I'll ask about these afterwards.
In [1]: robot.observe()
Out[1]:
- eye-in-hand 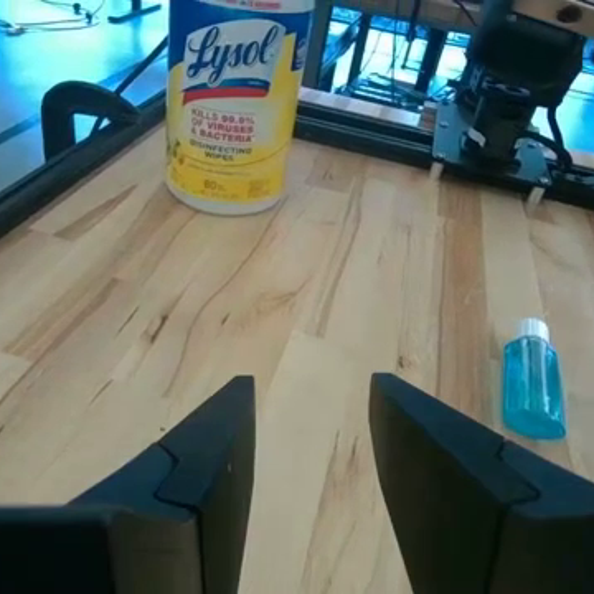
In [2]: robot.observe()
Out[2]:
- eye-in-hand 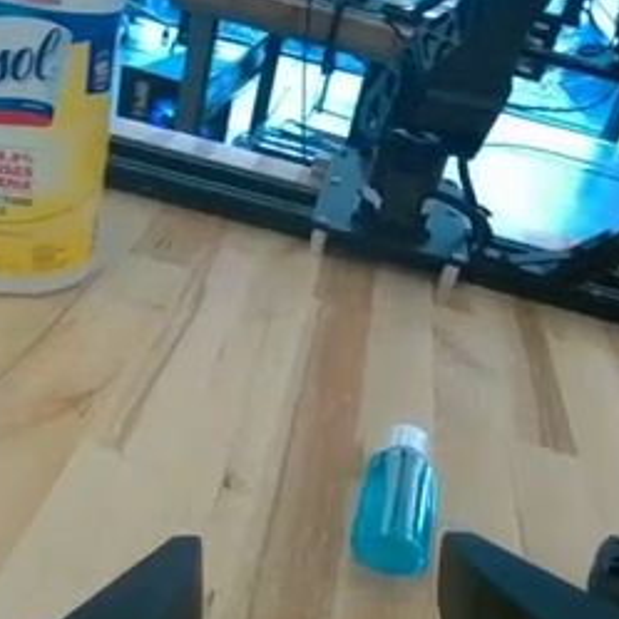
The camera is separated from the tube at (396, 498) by 37.1 centimetres.
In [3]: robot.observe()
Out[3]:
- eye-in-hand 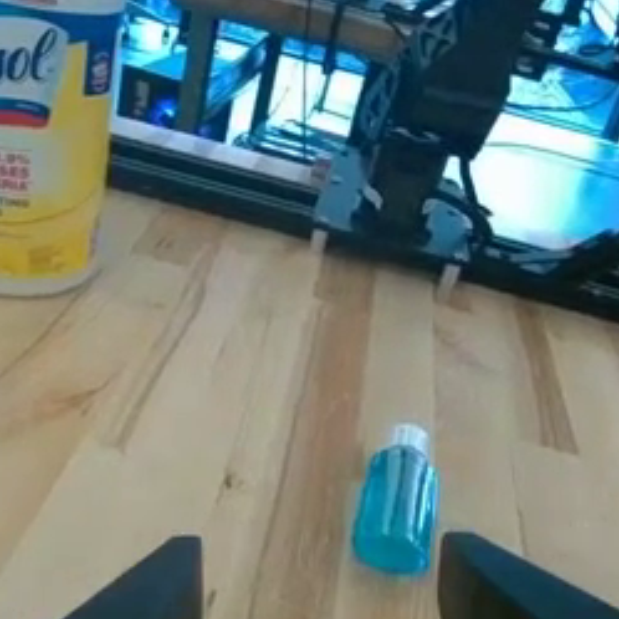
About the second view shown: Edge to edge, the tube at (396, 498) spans 3.6 centimetres.
